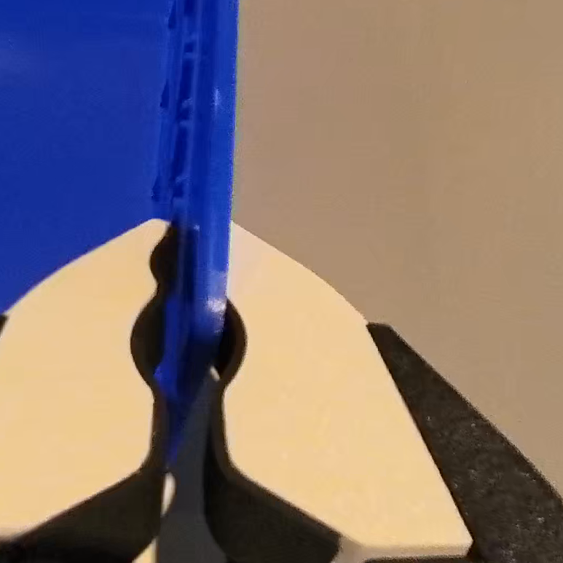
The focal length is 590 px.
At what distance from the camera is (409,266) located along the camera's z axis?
253 millimetres

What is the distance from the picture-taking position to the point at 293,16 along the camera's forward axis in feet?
0.979

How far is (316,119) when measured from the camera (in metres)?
0.276

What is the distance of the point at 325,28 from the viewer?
30.2cm

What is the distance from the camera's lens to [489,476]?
0.075m

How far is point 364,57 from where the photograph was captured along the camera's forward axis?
30.2 centimetres

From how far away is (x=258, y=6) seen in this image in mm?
293

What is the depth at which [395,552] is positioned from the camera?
6.5 cm

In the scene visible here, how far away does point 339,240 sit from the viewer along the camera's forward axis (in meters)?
0.249
